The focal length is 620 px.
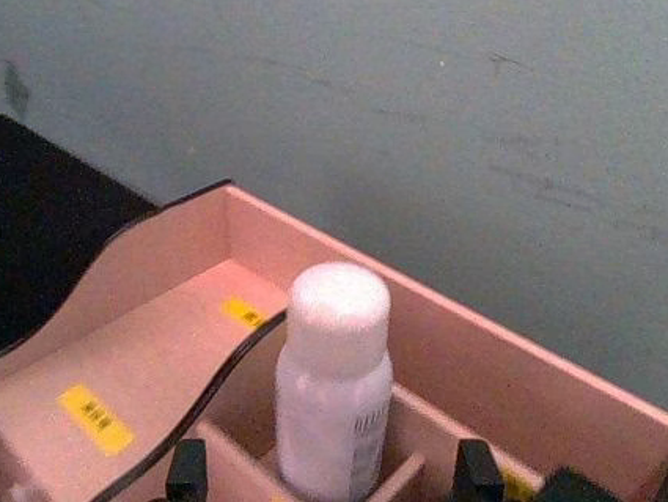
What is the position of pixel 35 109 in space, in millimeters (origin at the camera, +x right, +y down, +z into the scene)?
(-360, -171, 729)

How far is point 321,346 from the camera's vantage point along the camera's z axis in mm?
206

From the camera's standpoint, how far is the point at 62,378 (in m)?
0.311

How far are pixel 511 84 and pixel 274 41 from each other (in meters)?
0.176

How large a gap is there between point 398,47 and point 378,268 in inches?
5.43

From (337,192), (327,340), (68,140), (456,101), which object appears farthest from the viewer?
(68,140)

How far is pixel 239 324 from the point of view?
354 mm

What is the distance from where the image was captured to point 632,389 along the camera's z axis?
1.186ft

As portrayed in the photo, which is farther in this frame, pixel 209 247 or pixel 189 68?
pixel 189 68

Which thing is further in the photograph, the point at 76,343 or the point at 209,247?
the point at 209,247

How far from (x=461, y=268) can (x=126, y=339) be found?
21.3 centimetres

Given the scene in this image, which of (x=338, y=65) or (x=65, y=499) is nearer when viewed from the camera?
(x=65, y=499)

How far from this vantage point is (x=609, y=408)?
255 mm

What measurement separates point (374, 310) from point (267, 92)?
0.959ft

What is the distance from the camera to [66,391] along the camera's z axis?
0.305 metres

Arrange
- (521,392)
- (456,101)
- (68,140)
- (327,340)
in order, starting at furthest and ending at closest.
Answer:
(68,140) → (456,101) → (521,392) → (327,340)

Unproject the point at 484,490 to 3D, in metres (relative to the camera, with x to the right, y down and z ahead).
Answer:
(0.035, 0.056, 0.146)

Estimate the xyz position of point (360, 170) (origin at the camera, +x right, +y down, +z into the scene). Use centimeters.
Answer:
(1.8, -5.5, 42.8)

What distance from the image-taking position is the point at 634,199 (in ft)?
1.036

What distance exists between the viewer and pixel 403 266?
1.447ft

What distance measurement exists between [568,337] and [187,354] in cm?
22.3

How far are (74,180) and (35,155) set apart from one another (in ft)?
0.277

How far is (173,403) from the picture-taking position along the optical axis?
0.303 meters
